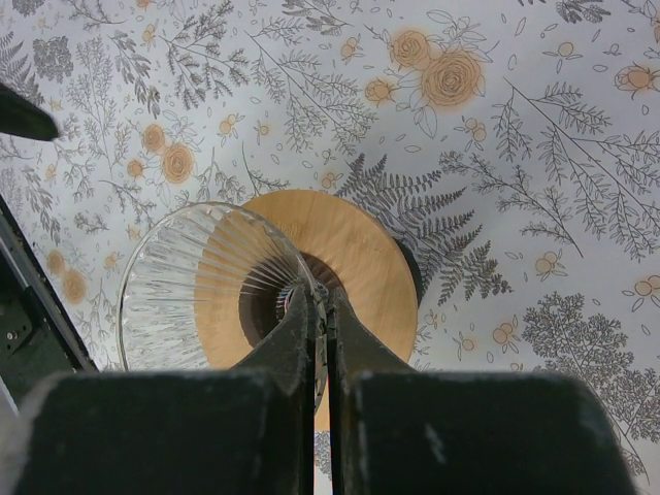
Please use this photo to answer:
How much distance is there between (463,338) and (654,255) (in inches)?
5.35

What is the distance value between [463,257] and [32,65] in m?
0.530

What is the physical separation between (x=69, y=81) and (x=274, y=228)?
0.412 meters

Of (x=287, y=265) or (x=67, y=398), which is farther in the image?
(x=287, y=265)

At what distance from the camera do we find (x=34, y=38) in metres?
0.468

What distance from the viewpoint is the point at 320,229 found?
19.2 cm

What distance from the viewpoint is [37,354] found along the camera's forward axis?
0.484 meters

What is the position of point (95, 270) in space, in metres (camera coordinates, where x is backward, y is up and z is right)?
(-0.449, -0.024, -0.261)

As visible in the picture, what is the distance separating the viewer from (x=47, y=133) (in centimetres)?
16.3

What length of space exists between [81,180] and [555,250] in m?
0.474

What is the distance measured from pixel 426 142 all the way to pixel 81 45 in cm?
39.8

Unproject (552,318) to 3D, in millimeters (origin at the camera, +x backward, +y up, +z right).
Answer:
(-285, -49, 159)

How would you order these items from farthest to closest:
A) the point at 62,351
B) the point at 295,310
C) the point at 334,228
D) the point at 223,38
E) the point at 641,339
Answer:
the point at 62,351 → the point at 223,38 → the point at 641,339 → the point at 334,228 → the point at 295,310

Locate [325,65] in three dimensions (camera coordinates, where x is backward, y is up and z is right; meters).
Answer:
(-0.339, 0.155, -0.003)

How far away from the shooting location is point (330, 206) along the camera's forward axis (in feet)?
0.626

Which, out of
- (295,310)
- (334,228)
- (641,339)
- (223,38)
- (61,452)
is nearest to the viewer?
(61,452)

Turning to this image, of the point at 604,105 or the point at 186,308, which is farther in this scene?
the point at 604,105

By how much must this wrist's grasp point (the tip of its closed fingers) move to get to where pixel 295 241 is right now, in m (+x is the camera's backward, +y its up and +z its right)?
(-0.048, 0.021, -0.014)

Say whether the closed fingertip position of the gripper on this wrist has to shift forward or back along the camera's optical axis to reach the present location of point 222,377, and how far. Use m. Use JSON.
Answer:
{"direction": "back", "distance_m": 0.115}

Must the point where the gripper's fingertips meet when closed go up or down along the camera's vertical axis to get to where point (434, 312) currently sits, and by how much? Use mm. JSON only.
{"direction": "down", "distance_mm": 32}

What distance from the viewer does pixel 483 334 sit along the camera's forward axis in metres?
0.303

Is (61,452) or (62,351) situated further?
(62,351)

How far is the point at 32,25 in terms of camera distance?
468 mm

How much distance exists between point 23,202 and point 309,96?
15.46 inches

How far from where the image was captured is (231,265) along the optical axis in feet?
0.673

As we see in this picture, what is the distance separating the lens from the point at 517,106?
288mm

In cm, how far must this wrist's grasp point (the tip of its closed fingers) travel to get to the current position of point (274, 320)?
6.8
